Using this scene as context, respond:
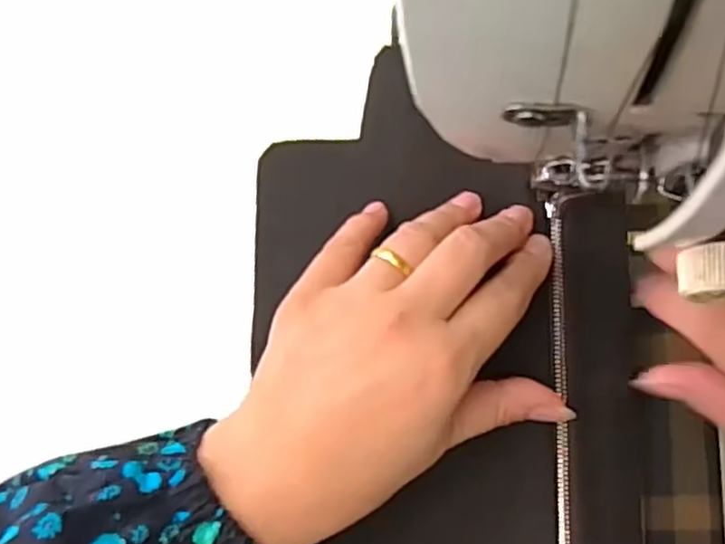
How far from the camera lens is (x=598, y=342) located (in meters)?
0.28

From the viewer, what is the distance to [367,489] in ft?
0.81

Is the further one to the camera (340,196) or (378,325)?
(340,196)

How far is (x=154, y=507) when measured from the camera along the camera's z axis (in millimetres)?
238

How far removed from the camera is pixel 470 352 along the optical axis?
0.812 feet

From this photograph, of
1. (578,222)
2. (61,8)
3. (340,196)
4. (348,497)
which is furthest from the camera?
(61,8)

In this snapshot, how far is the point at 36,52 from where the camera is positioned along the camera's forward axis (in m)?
0.47

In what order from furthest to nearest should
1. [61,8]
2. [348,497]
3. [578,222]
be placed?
[61,8] > [578,222] > [348,497]

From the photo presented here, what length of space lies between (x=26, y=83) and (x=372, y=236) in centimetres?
29.3

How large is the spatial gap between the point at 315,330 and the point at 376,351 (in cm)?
2.7

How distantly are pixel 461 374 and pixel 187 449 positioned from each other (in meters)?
0.11

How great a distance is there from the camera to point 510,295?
0.856ft

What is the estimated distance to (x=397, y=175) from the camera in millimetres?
342

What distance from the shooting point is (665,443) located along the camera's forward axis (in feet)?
0.88

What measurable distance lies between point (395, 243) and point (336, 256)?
2.5cm

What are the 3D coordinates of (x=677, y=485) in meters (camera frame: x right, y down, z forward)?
(0.132, 0.089, 0.262)

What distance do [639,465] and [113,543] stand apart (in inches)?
7.95

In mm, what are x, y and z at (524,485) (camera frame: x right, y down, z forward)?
(70, 92, 276)

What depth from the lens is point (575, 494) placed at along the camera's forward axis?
0.881 ft

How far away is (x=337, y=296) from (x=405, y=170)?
4.11 inches

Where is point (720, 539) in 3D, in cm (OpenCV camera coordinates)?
(14.9, 11.1, 25.4)

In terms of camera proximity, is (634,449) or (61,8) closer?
(634,449)
